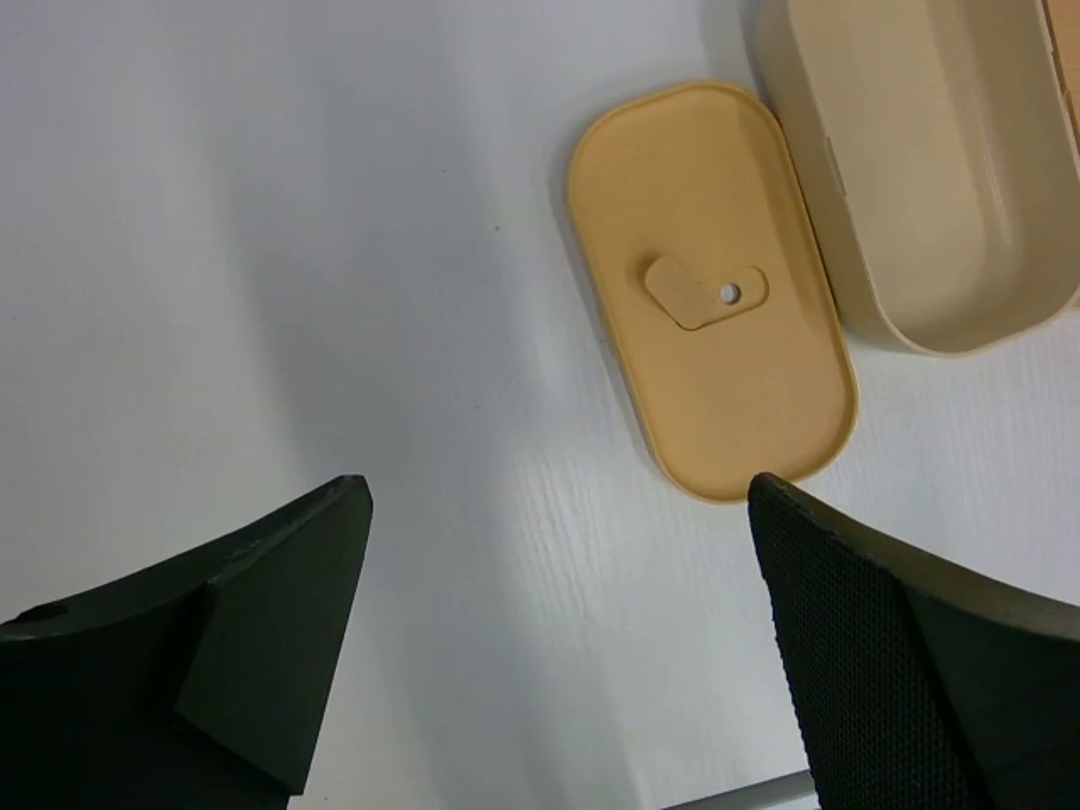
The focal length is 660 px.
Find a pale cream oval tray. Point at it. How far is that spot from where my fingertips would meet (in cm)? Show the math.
Where the fingertips would meet: pixel (552, 491), depth ≈ 14.9 cm
Pale cream oval tray: pixel (696, 235), depth ≈ 29.6 cm
Ahead = object depth − fingertip depth = 29.6 − 14.9 = 14.7 cm
Right of the fingertips ≈ 6.5 cm
Down from the fingertips ≈ -9.6 cm
Straight-line distance = √(ahead² + right² + down²) = √(14.7² + 6.5² + (-9.6)²) = 18.7 cm
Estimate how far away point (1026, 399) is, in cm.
32.5
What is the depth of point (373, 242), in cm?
28.8
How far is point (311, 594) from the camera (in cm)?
11.6
